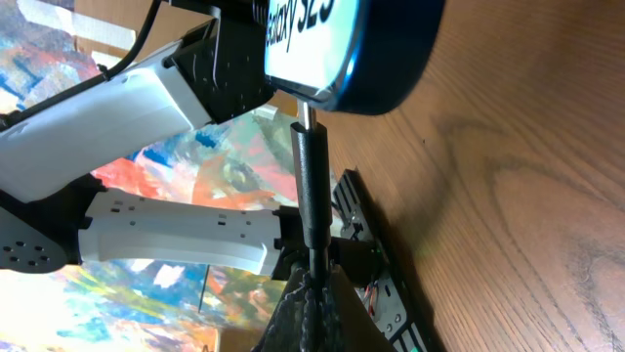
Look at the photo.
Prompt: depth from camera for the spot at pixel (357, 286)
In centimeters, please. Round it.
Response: 42cm

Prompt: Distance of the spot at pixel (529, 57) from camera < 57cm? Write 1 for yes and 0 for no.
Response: 1

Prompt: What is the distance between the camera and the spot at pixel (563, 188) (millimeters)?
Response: 253mm

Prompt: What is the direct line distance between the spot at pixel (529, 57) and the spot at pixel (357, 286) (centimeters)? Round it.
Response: 32cm

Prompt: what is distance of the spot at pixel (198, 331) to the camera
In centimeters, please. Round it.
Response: 132cm

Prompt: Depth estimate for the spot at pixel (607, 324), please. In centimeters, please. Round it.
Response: 21cm

